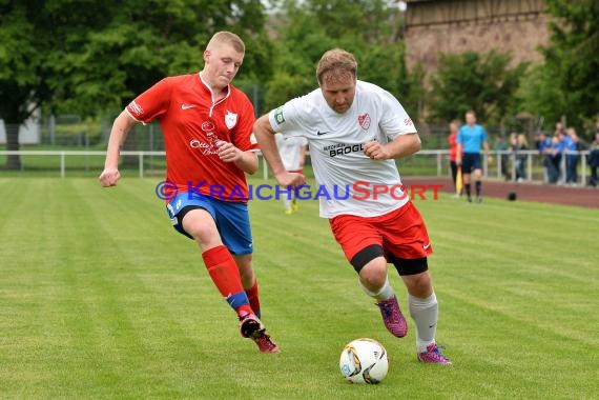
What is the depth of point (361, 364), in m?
7.10
